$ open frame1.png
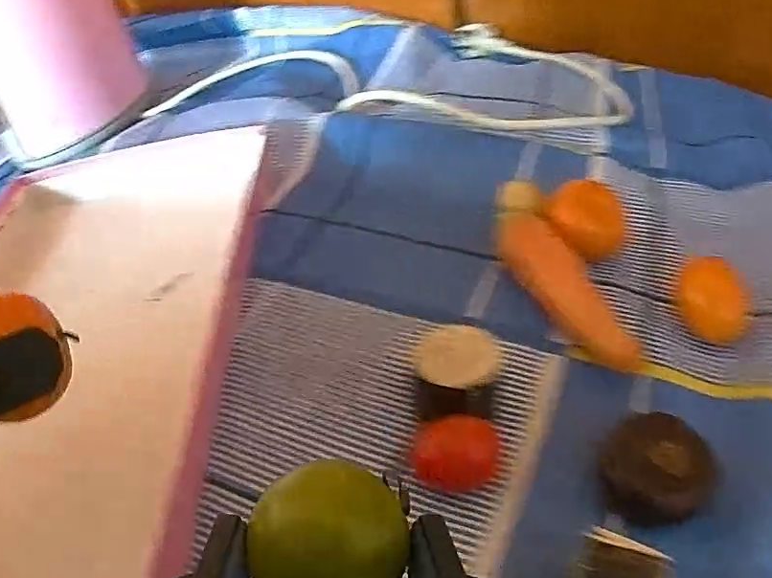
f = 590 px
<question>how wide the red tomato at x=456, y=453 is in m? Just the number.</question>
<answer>0.031</answer>
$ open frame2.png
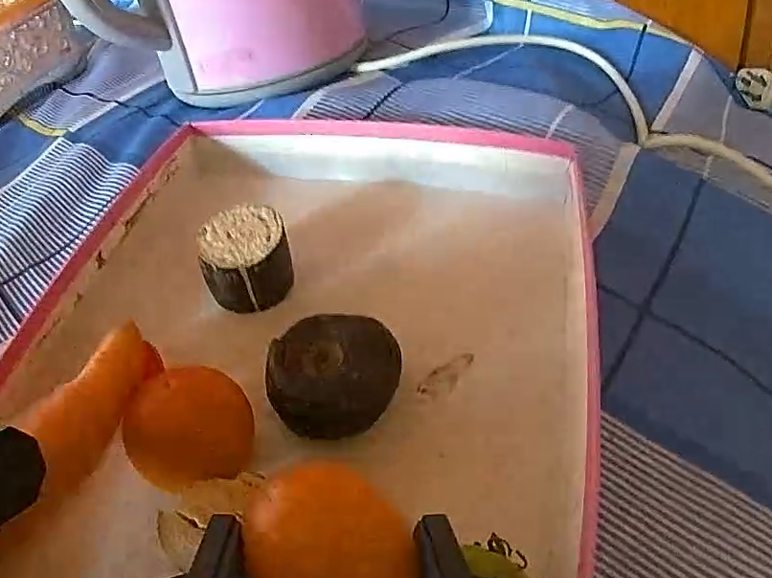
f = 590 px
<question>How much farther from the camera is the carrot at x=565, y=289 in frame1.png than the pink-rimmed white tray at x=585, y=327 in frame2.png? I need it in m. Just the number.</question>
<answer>0.062</answer>
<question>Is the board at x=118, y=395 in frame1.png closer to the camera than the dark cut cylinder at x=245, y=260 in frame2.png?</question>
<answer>no</answer>
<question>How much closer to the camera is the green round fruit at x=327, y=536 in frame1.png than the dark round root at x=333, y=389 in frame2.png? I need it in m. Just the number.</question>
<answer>0.063</answer>
